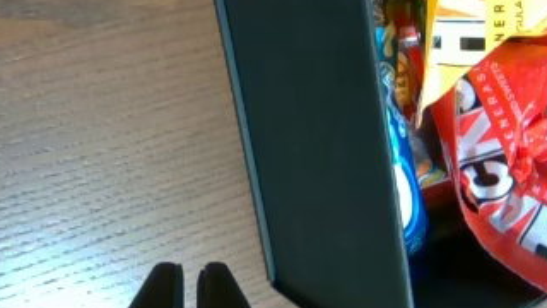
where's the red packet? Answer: inside the dark box
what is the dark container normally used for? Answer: it's normally used for holding or storing things.
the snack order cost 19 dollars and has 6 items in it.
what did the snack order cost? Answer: it cost 19 dollars.
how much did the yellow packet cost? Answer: the photo doesn't show what it cost, so i can't tell.
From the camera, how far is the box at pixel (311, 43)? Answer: It's roughly 17.7 centimeters from the lens.
